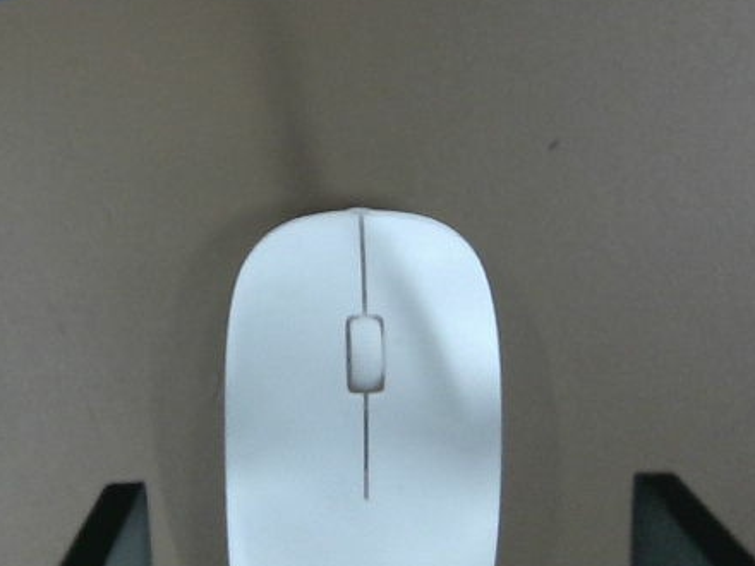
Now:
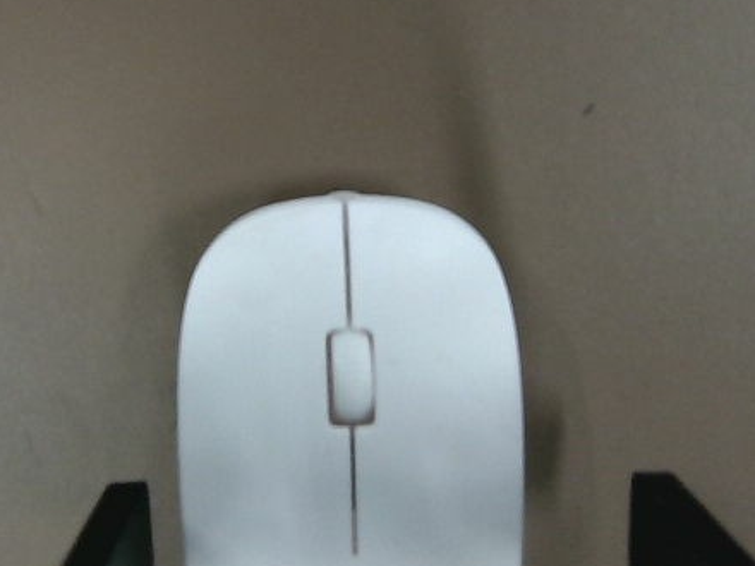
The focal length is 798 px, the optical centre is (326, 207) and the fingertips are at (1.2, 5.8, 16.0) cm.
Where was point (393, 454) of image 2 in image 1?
[399, 415]
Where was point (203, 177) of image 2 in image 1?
[245, 195]
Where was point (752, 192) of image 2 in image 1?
[684, 213]
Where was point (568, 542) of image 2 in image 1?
[539, 500]
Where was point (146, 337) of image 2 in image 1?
[193, 325]
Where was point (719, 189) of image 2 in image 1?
[658, 210]
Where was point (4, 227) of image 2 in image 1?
[80, 234]
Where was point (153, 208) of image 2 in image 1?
[204, 220]
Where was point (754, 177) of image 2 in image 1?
[686, 201]
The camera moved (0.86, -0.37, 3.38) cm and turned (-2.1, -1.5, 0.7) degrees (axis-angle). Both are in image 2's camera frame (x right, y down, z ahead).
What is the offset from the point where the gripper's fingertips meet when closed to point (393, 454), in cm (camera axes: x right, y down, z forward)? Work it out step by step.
Same point in image 1: (399, 415)
Lens distortion: small
Corrected for the turn = (399, 415) rotated by (2.1, 1.5, -0.7) degrees = (422, 384)
Parallax in y = 384 − 454 = -70 px
Pixels from centre = 384 − 207 = 177 px
Depth = (focal length × move down − pixels from centre × move ahead) ÷ parallax = (798 × (-0.37) − 177 × 3.38) ÷ (-70) = (-295.26 − 598.26) ÷ (-70) = -893.52 ÷ (-70) = 12.8 cm
Right of the camera = (x − centre x) × depth ÷ focal length = (393 − 326) × 12.8 ÷ 798 = 1.1 cm
Down from the camera = (y − centre y) × depth ÷ focal length = (454 − 207) × 12.8 ÷ 798 = 4.0 cm
Offset = (right, down, depth) − fingertips = (1.1, 4.0, 12.8) − (1.2, 5.8, 16.0) = (-0.1, -1.8, -3.2) cm
Between the fingers? no
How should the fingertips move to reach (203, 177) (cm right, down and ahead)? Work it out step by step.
Same point in image 1: (245, 195)
Lens distortion: small
Corrected for the turn = (245, 195) rotated by (2.1, 1.5, -0.7) degrees = (266, 167)
Parallax in x = 266 − 203 = 63 px
Pixels from centre = 266 − 326 = -60 px
Depth = (focal length × move right − pixels from centre × move ahead) ÷ parallax = (798 × 0.86 − (-60) × 3.38) ÷ 63 = (686.28 − (-202.8)) ÷ 63 = 889.08 ÷ 63 = 14.1 cm
Right of the camera = (x − centre x) × depth ÷ focal length = (203 − 326) × 14.1 ÷ 798 = -2.2 cm
Down from the camera = (y − centre y) × depth ÷ focal length = (177 − 207) × 14.1 ÷ 798 = -0.5 cm
Offset = (right, down, depth) − fingertips = (-2.2, -0.5, 14.1) − (1.2, 5.8, 16.0) = (-3.4, -6.3, -1.9) cm
Between the fingers? no
